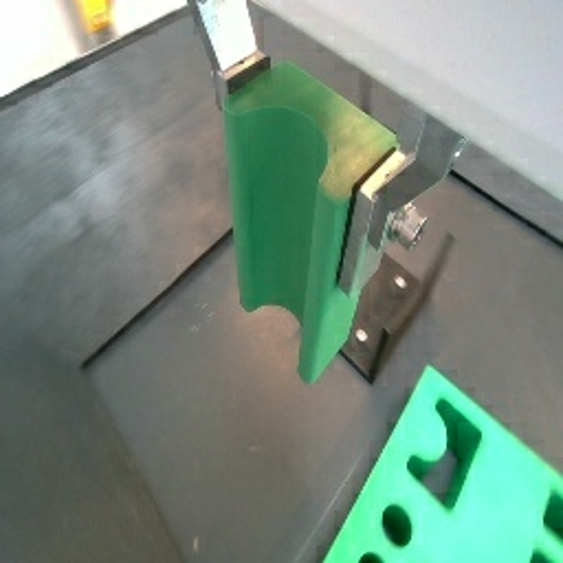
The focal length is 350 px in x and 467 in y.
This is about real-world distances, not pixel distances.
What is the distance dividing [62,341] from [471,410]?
38.9cm

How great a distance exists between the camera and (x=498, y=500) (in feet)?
0.833

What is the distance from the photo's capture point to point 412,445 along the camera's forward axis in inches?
10.78

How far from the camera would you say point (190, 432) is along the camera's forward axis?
0.333 metres

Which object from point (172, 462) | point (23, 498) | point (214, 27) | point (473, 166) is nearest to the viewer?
point (214, 27)

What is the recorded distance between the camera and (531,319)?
1.263 feet

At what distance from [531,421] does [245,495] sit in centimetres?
28.0

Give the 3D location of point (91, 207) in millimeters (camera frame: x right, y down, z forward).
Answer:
(-197, -61, 368)

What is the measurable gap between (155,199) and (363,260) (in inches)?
12.83

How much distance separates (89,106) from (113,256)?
0.124 metres

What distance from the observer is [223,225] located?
440mm

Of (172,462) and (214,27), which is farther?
(172,462)

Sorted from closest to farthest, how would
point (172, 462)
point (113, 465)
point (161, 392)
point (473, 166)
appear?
point (113, 465)
point (172, 462)
point (161, 392)
point (473, 166)

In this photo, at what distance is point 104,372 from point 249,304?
0.240m

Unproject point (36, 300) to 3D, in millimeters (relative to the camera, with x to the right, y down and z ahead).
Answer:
(-238, 12, 340)

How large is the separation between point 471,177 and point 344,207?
0.455 m

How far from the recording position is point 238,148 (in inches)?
5.80

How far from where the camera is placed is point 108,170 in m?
0.378

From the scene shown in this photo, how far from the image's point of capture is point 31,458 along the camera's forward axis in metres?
0.258

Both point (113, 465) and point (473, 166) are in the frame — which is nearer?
point (113, 465)

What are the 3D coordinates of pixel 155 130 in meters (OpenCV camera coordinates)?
(-0.141, -0.135, 0.404)

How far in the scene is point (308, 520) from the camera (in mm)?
295
